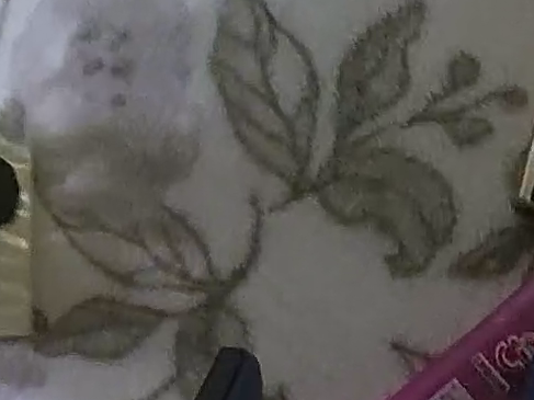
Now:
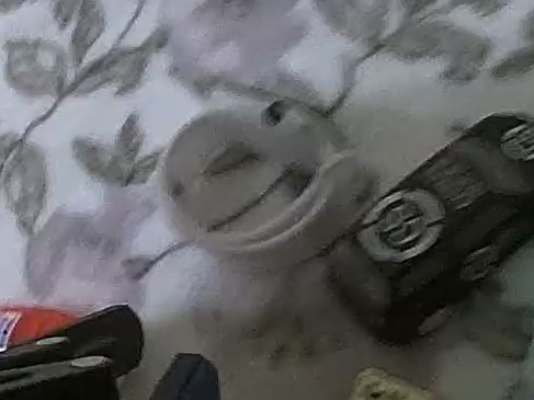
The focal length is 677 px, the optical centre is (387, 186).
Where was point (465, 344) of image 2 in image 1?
out of view
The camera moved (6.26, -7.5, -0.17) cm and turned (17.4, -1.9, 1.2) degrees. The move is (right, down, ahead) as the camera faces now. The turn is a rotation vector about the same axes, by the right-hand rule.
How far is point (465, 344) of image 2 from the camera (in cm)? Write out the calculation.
Match in image 1: out of view, so can't triangulate
Depth ≈ 17.3 cm
